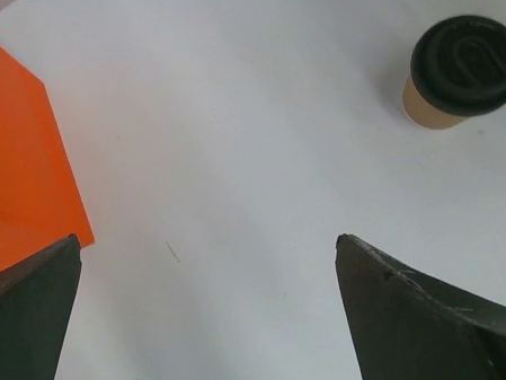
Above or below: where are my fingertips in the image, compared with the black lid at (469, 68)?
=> below
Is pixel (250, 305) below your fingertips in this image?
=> yes
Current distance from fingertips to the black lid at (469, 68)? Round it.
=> roughly 0.32 meters
